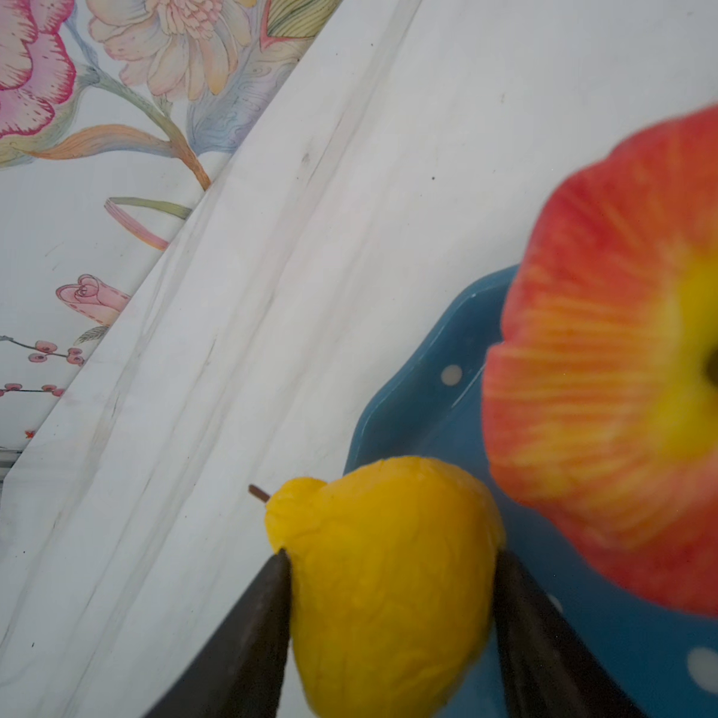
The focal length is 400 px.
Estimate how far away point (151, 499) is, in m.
0.250
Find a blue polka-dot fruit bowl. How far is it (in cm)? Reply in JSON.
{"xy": [693, 666], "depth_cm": 8.4}
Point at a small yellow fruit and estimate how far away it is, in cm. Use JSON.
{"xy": [394, 539], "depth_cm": 7.7}
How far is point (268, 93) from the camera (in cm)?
31.2
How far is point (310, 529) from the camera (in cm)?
8.4
